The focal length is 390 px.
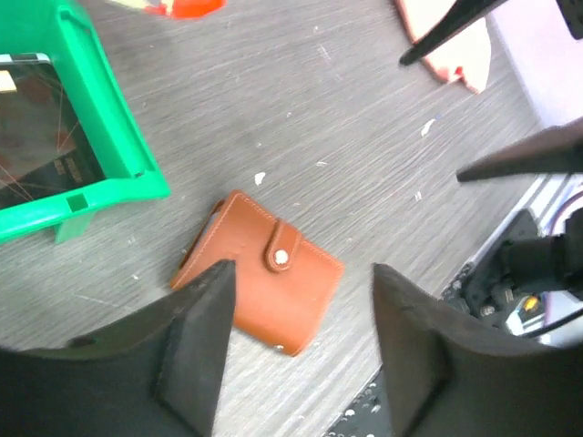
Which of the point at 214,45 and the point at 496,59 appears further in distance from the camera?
the point at 496,59

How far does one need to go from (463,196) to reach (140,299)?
36.3cm

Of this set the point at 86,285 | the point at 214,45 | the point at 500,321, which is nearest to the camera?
the point at 86,285

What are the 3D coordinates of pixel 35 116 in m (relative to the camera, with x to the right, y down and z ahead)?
(-0.139, -0.056, 0.219)

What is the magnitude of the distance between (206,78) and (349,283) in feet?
0.66

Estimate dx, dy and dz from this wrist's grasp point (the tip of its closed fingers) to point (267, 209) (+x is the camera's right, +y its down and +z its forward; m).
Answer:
(-0.022, -0.025, 0.157)

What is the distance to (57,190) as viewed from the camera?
0.22 metres

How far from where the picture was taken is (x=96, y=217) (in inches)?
9.52

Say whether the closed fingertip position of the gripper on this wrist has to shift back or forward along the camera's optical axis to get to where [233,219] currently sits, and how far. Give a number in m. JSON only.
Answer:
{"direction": "forward", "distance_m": 0.115}

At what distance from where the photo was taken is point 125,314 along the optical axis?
239 millimetres

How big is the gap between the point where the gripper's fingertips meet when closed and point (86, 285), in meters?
0.15

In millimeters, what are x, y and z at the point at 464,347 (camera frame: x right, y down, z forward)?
(29, 22, 64)

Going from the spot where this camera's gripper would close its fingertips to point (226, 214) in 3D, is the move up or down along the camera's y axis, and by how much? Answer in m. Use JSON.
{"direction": "up", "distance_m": 0.021}

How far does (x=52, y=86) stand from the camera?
227mm

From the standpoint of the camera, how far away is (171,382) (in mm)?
86

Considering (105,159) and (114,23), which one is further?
(114,23)

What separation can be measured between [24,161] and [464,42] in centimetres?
47.6

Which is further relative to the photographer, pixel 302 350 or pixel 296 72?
pixel 296 72

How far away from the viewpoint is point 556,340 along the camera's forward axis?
483 millimetres

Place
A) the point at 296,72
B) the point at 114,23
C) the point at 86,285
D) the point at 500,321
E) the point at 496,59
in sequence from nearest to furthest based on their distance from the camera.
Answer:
the point at 86,285
the point at 114,23
the point at 296,72
the point at 500,321
the point at 496,59

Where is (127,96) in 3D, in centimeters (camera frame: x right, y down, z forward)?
(-10.9, -8.1, 26.6)

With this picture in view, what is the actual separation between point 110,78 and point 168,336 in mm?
194

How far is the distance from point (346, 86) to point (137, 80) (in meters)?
0.20

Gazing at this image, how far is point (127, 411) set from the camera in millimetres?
66

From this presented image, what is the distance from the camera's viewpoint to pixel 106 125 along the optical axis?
21.3 centimetres

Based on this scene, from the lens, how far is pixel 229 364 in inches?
10.47

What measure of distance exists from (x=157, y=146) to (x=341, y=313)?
191 mm
